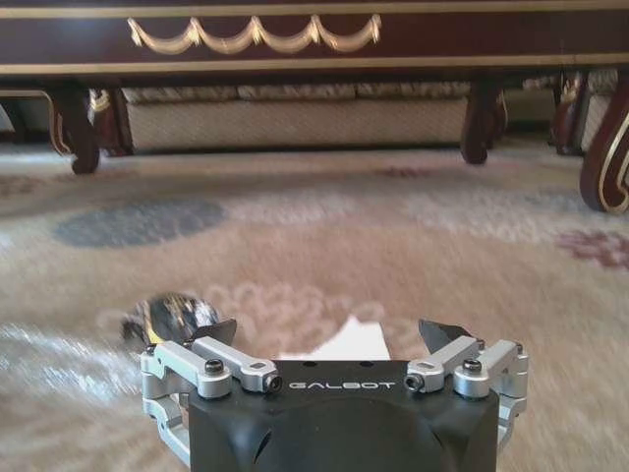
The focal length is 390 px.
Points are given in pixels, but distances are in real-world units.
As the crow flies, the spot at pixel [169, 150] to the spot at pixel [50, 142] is 1.4m.
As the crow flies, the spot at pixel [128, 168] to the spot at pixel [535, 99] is 2.5m.
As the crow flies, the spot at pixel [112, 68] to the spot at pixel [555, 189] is 1.1m.
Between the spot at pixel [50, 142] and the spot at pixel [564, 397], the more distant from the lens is the spot at pixel [50, 142].
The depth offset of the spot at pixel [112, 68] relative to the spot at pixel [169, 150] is -1.2m.
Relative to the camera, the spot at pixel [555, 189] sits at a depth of 1.1m.
